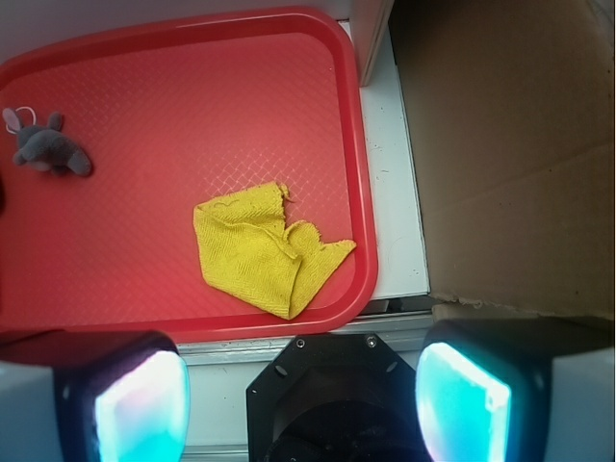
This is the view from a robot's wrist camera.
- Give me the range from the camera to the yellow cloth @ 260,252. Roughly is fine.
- approx. 31 cm
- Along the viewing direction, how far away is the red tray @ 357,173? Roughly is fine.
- approx. 31 cm
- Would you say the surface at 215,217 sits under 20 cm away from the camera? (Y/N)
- N
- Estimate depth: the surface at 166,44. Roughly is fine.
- approx. 33 cm
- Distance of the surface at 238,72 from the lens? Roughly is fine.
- approx. 33 cm
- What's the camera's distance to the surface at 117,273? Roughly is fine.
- approx. 32 cm
